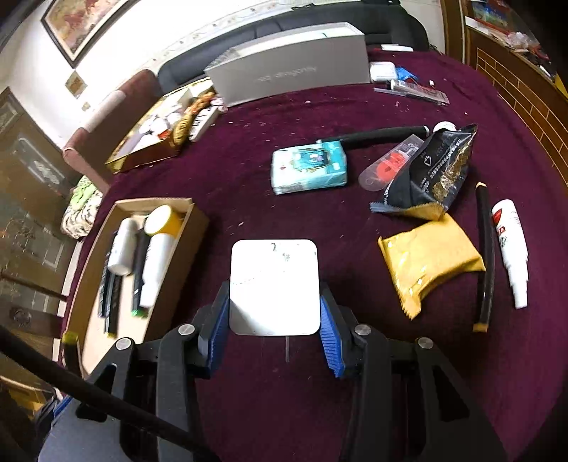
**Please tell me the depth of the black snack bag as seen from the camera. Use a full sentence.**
From where the picture was taken, the black snack bag is about 0.129 m away.

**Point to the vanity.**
I'd need a view that shows the vanity, and this one doesn't.

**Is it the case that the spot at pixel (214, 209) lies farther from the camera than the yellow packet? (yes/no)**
yes

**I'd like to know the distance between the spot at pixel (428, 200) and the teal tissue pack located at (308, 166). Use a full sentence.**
The distance from the spot at pixel (428, 200) to the teal tissue pack located at (308, 166) is 0.124 m.

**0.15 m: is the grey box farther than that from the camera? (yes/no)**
yes

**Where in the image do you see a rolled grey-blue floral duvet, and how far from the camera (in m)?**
No rolled grey-blue floral duvet in view, so I can't say.

